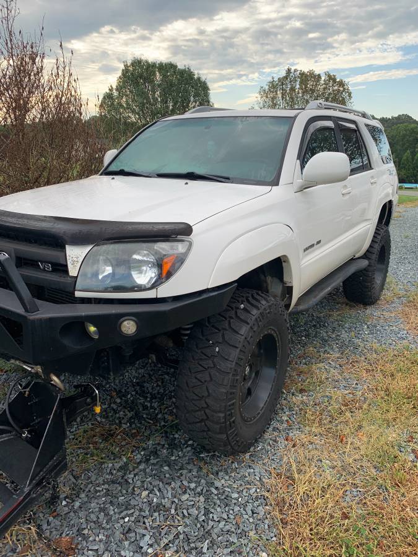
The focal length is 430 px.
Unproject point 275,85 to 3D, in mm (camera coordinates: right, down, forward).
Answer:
(5451, -15921, 35125)

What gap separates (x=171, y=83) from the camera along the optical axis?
33.6 meters

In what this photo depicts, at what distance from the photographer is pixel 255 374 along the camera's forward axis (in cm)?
251

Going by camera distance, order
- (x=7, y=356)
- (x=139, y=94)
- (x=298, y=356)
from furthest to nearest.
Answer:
(x=139, y=94) → (x=298, y=356) → (x=7, y=356)

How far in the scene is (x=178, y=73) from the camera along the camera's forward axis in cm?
3378

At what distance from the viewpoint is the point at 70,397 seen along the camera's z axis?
202cm

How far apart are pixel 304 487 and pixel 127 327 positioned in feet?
3.88

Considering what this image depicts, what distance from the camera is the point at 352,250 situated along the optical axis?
381 centimetres

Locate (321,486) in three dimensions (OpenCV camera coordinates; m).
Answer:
(0.55, 1.01, 2.07)

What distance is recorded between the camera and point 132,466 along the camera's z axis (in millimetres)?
2184

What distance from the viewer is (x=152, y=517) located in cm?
190

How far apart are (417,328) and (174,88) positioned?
33.9 metres

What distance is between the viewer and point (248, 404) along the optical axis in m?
2.43

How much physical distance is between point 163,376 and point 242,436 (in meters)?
1.00

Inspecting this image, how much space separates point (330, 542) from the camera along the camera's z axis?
1.81 metres

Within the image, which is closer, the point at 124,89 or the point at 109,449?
the point at 109,449

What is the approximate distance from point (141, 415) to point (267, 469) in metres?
0.83

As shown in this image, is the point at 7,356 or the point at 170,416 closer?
the point at 7,356

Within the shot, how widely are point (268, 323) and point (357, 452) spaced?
858 mm

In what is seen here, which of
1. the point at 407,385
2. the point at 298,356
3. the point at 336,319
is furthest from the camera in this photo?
the point at 336,319

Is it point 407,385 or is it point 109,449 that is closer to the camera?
point 109,449

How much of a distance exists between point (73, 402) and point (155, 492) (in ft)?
1.89

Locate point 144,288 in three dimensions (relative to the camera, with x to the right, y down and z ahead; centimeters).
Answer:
(-26, 4, 171)
